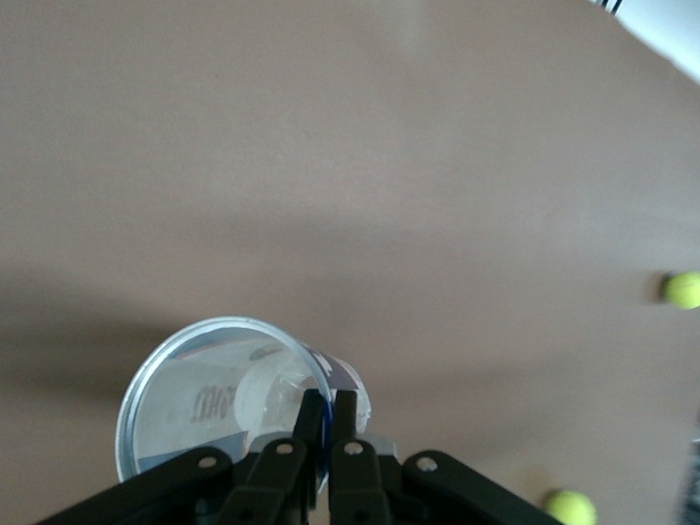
Q1. Figure out whether point <372, 42> or point <79, 140> is nearer the camera.
A1. The nearer one is point <79, 140>.

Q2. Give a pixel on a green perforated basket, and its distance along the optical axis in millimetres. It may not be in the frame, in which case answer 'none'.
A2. none

Q3. From where the camera stands, is point <43, 104> or point <85, 489> closer?
A3. Going with point <43, 104>.

Q4. How far away does the can at <200, 399> sit from the point where this was shot? It may not be in the frame, in which case answer 'none'.
A4. About 178 mm from the camera.

